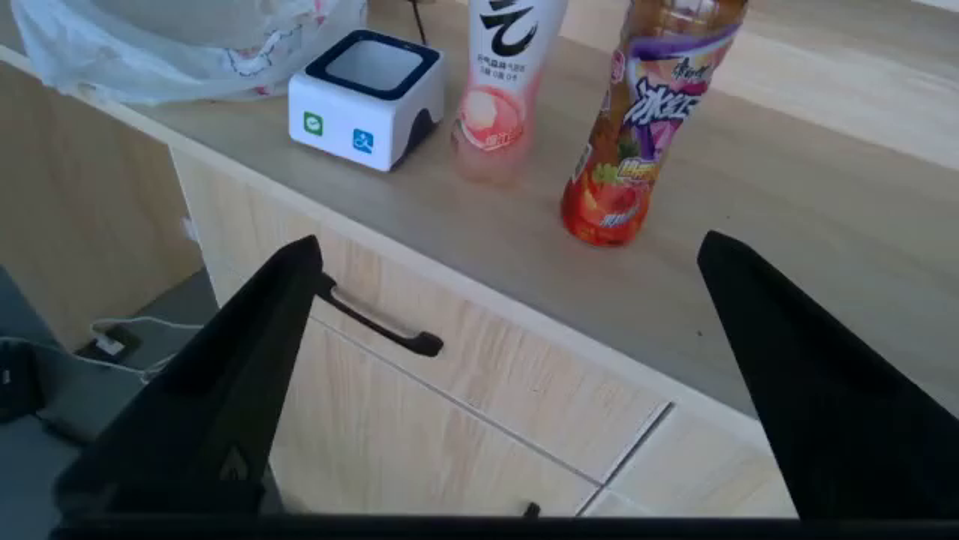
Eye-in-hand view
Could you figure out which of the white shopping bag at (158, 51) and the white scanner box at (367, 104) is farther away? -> The white shopping bag
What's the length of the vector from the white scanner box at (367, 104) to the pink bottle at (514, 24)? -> 11.9cm
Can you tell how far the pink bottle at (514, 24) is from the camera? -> 30.7cm
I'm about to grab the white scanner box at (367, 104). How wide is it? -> 12.2cm
